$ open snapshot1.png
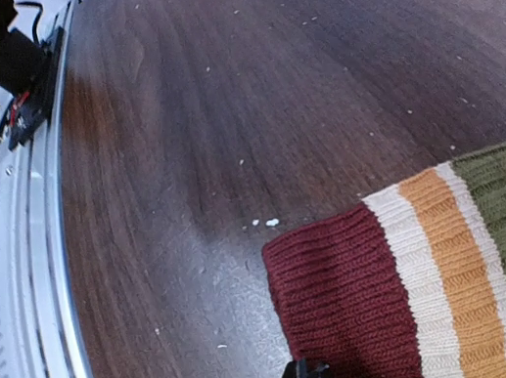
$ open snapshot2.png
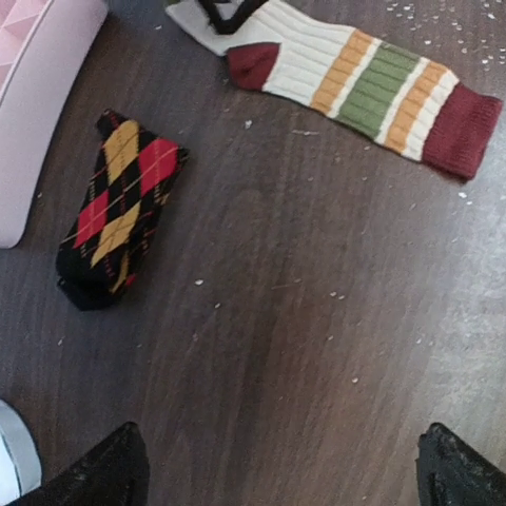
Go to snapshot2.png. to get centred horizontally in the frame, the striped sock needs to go left.
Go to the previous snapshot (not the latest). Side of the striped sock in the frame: right.
